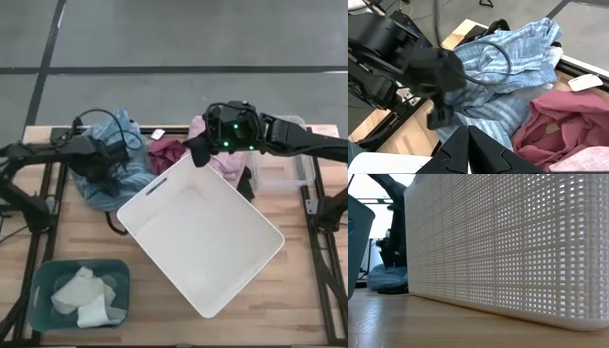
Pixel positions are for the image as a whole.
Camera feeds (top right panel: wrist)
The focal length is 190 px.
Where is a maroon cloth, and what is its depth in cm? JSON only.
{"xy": [564, 122], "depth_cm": 34.3}
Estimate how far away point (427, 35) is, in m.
2.543
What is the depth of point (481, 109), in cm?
42.3
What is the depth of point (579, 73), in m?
0.398
